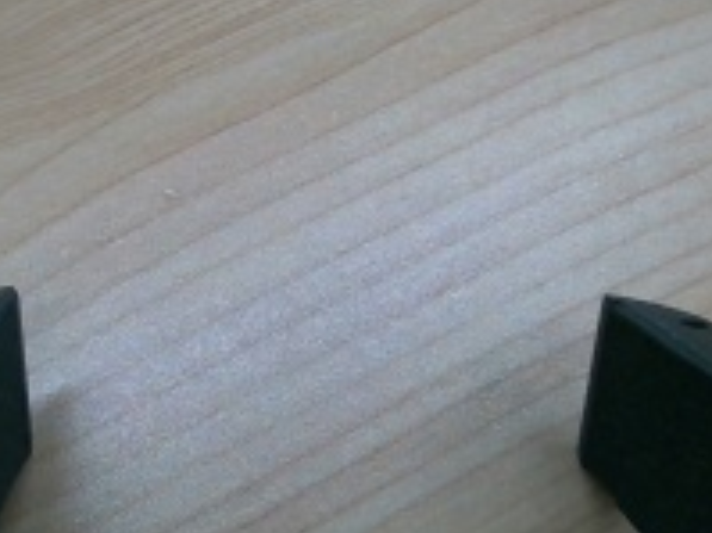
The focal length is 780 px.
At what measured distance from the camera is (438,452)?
0.355ft

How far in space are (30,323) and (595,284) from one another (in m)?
0.086

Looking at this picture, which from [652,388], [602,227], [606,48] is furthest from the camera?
[606,48]

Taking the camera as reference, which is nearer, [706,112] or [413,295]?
[413,295]

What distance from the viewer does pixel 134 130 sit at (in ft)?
0.423

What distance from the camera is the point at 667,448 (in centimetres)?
8.3

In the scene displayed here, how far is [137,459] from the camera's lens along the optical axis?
101 mm

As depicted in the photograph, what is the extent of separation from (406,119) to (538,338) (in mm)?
44

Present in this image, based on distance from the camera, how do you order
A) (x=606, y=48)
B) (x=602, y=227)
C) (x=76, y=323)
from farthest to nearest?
(x=606, y=48) > (x=602, y=227) > (x=76, y=323)

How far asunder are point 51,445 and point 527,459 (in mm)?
65

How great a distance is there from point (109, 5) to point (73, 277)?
0.194 feet

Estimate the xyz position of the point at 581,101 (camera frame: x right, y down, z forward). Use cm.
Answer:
(3.9, -2.9, 14.6)

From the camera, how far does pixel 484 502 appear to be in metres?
0.106

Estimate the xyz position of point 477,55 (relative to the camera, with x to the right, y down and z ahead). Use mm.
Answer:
(21, -38, 148)

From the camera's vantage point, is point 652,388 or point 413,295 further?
point 413,295

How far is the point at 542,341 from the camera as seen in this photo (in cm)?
11.9

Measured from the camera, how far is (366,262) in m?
0.122

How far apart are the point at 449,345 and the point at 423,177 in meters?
0.031

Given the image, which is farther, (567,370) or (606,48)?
(606,48)

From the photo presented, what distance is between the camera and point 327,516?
10.1cm

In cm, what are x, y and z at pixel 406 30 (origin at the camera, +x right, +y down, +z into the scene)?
(0.9, -4.4, 14.9)

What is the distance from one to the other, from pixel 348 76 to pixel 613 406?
7.7 cm

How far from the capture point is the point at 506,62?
0.148 metres
